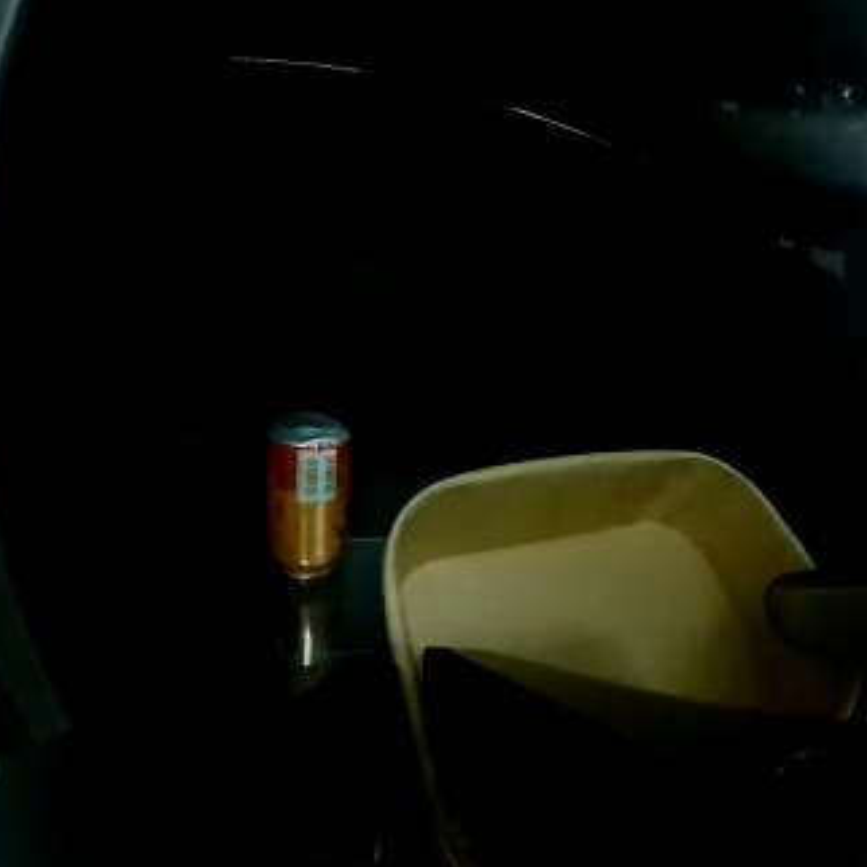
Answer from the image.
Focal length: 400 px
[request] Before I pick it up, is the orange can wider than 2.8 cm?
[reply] yes
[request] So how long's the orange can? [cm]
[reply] 12 cm
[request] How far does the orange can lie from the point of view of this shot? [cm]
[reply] 27 cm
